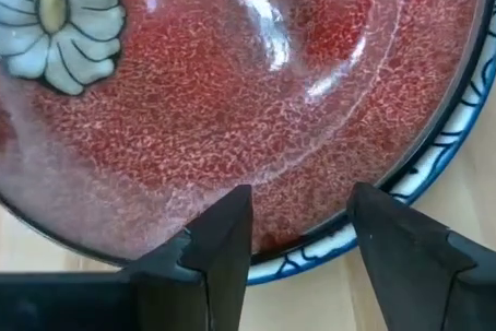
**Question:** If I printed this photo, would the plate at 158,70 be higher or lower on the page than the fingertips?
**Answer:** Higher.

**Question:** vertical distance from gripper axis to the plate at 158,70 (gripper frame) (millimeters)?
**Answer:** Up by 32 mm.

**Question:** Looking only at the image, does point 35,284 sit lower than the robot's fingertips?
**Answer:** Yes.

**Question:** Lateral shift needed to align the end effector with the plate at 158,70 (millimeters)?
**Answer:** Left by 57 mm.

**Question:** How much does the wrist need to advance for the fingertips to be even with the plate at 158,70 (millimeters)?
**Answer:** 48 mm.

